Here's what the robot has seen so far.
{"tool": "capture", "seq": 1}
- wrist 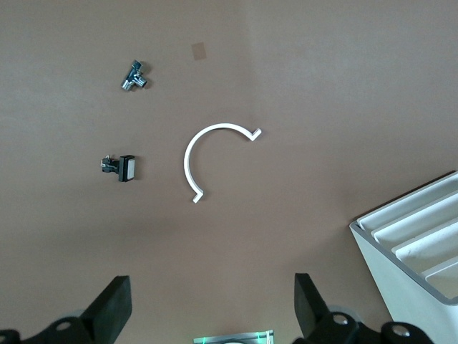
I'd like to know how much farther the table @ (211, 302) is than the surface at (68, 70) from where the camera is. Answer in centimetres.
11.1 cm
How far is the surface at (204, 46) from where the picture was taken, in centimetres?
53.0 cm
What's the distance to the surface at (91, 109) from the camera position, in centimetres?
54.5 cm
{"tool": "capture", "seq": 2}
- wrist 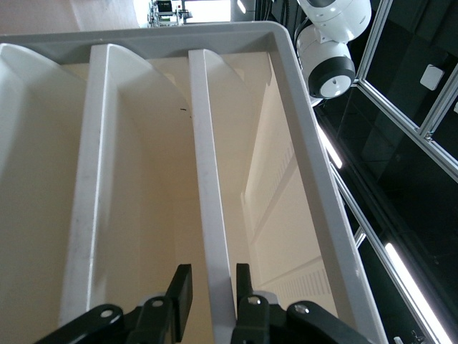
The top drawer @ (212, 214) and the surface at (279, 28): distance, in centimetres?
15.1 cm
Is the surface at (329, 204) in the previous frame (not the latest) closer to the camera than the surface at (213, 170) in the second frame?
No
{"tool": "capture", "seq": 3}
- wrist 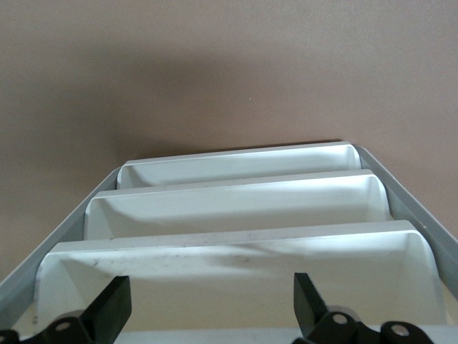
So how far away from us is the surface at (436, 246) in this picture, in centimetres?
16.9 cm
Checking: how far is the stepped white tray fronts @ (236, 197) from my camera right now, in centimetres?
24.5 cm
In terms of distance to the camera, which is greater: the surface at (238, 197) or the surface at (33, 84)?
The surface at (33, 84)
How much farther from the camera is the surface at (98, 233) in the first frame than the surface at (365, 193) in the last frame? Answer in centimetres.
36.2 cm
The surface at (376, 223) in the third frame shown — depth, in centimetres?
18.4 cm
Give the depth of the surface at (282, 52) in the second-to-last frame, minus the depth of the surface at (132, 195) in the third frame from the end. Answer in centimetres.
-38.3 cm
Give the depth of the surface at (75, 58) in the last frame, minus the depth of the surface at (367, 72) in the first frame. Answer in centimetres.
-27.3 cm
